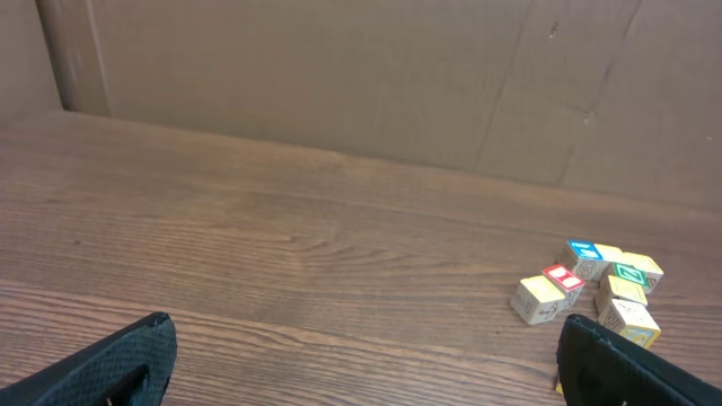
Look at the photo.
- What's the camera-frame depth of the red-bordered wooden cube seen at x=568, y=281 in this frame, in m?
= 0.347
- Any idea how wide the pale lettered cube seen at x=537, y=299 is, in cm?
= 4.1
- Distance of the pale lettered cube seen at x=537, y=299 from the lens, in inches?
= 12.6
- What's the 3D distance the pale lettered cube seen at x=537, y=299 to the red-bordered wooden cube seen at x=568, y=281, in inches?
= 2.0
